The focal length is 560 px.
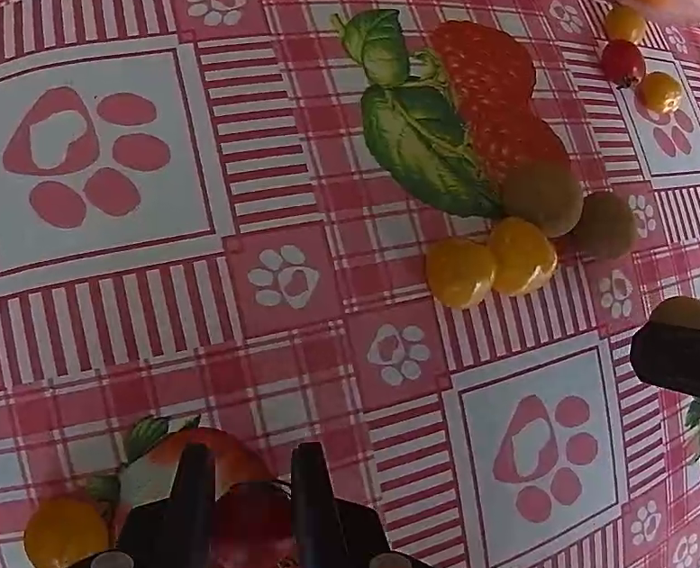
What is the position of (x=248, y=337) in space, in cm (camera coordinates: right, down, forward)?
(-2.7, 1.4, 14.7)

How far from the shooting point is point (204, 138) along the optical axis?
0.15m

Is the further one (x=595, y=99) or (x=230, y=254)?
(x=595, y=99)

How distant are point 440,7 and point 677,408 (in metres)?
0.18

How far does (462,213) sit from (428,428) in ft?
0.22

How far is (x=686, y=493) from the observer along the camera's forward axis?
7.87 inches

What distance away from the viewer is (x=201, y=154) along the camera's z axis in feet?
0.50

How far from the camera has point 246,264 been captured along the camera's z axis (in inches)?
5.91

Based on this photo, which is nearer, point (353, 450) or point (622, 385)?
point (353, 450)

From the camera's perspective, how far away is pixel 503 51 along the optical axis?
0.650ft

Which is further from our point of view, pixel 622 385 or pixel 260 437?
pixel 622 385

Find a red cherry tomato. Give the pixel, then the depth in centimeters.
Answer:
[253, 527], 11.1 centimeters

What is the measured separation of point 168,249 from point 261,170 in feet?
0.12

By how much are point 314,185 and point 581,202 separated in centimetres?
8.8

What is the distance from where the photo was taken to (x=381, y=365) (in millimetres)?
159

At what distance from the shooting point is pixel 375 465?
154 millimetres

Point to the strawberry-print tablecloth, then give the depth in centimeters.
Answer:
[86,171], 13.8 centimeters

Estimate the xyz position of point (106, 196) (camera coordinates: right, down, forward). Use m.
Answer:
(-0.065, -0.025, 0.139)

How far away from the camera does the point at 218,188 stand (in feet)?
0.49
